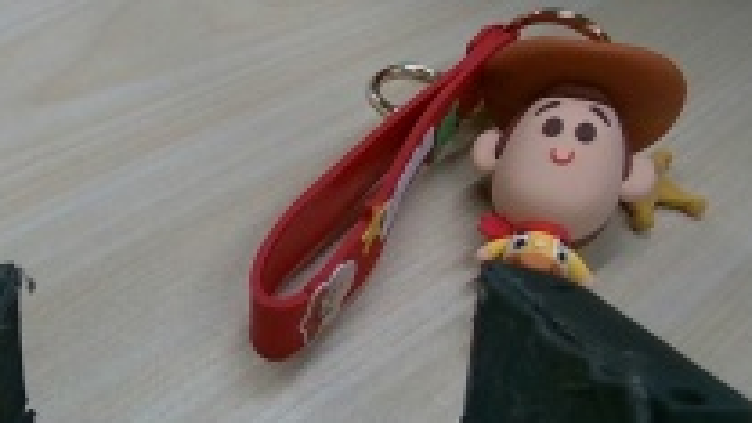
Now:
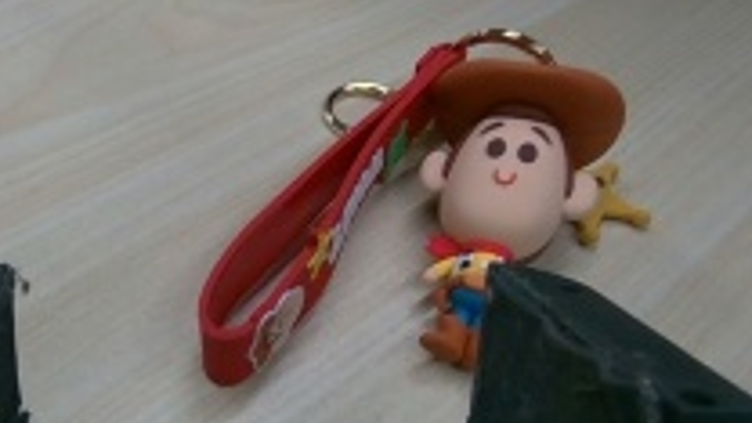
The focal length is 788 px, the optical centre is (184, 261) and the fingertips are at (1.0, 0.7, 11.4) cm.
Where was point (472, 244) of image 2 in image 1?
[526, 224]
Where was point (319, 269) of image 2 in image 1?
[371, 244]
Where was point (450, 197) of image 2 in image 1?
[502, 177]
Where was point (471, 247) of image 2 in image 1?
[525, 227]
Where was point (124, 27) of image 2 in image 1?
[167, 4]
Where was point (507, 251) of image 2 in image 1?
[563, 231]
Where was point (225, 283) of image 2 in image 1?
[277, 255]
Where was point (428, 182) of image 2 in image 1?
[480, 162]
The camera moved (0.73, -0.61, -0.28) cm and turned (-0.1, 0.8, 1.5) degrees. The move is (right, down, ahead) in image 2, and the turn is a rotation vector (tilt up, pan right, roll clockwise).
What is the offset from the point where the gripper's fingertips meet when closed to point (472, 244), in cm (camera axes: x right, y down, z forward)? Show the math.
Same point in image 1: (526, 224)
Lens distortion: small
With the camera's turn undone = (526, 224) rotated by (0.1, -0.8, -1.5) degrees = (512, 214)
Disparity in x = 512 − 472 = 40 px
Pixels from centre = 512 − 184 = 328 px
Depth = (focal length × move right − pixels from centre × move ahead) ÷ disparity = (788 × 0.73 − 328 × (-0.28)) ÷ 40 = (575.24 − (-91.84)) ÷ 40 = 667.08 ÷ 40 = 16.7 cm
Right of the camera = (x − centre x) × depth ÷ focal length = (472 − 184) × 16.7 ÷ 788 = 6.1 cm
Down from the camera = (y − centre y) × depth ÷ focal length = (244 − 261) × 16.7 ÷ 788 = -0.4 cm
Offset = (right, down, depth) − fingertips = (6.1, -0.4, 16.7) − (1.0, 0.7, 11.4) = (5.1, -1.1, 5.3) cm
Would the fingertips close on that exact spot? no
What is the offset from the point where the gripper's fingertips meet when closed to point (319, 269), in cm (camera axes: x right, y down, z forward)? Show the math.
Same point in image 1: (371, 244)
Lens distortion: small
With the camera's turn undone = (371, 244) rotated by (0.1, -0.8, -1.5) degrees = (359, 238)
Disparity in x = 359 − 319 = 40 px
Pixels from centre = 359 − 184 = 175 px
Depth = (focal length × move right − pixels from centre × move ahead) ÷ disparity = (788 × 0.73 − 175 × (-0.28)) ÷ 40 = (575.24 − (-49)) ÷ 40 = 624.24 ÷ 40 = 15.6 cm
Right of the camera = (x − centre x) × depth ÷ focal length = (319 − 184) × 15.6 ÷ 788 = 2.7 cm
Down from the camera = (y − centre y) × depth ÷ focal length = (269 − 261) × 15.6 ÷ 788 = 0.2 cm
Offset = (right, down, depth) − fingertips = (2.7, 0.2, 15.6) − (1.0, 0.7, 11.4) = (1.7, -0.5, 4.2) cm
Would the fingertips close on that exact spot? no
